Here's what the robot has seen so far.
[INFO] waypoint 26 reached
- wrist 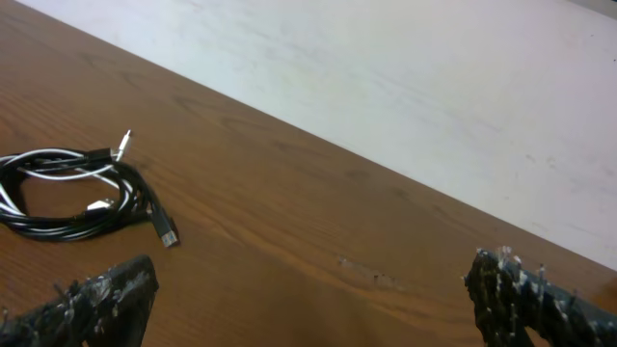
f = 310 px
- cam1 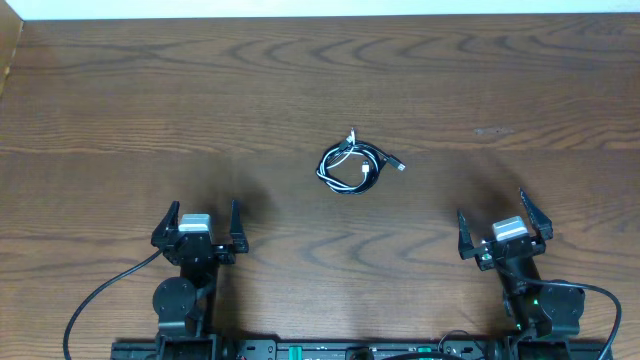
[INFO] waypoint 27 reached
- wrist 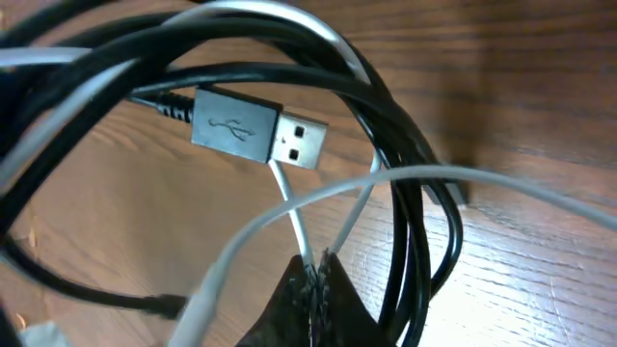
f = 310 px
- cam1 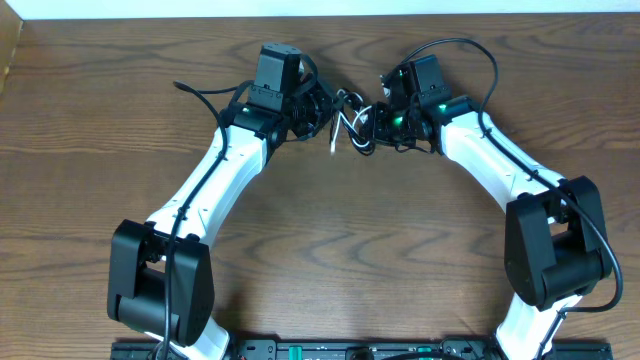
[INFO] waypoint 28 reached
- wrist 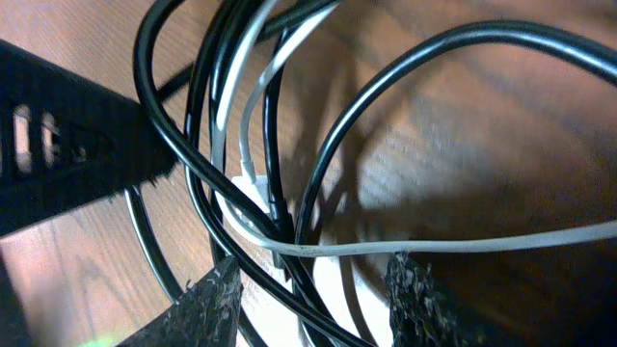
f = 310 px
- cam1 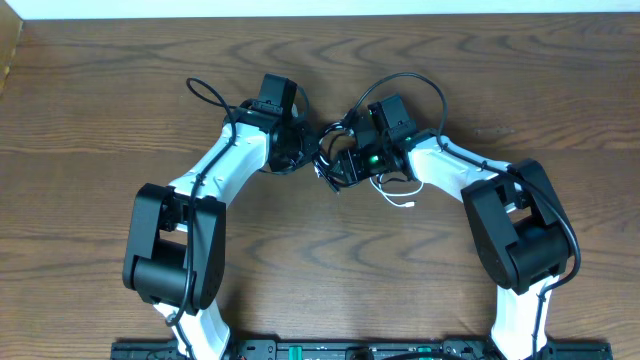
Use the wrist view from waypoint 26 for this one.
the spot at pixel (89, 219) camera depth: 27.2 cm
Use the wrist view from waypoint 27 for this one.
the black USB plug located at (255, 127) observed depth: 9.2 cm
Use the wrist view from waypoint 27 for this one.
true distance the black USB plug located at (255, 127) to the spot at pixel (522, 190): 11.9 cm
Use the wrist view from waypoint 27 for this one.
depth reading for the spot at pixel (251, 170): 23.6 cm
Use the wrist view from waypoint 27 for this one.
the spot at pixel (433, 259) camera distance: 16.1 cm
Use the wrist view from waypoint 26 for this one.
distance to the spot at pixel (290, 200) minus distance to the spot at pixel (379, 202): -7.7 cm
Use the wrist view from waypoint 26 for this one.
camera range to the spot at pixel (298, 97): 60.7 cm
